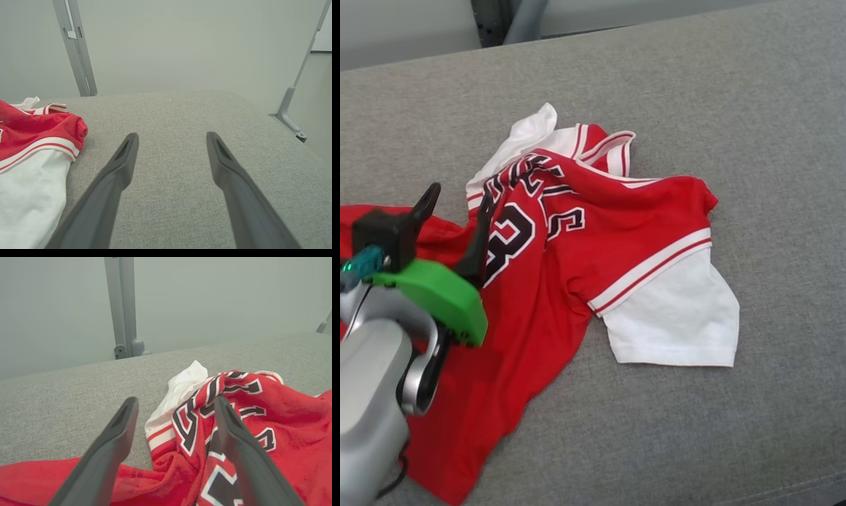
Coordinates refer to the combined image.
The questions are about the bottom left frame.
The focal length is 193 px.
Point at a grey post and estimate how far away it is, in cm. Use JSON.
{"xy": [123, 304], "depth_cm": 53.5}
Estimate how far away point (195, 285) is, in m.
0.579
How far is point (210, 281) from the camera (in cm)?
58.9
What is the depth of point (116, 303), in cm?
52.0
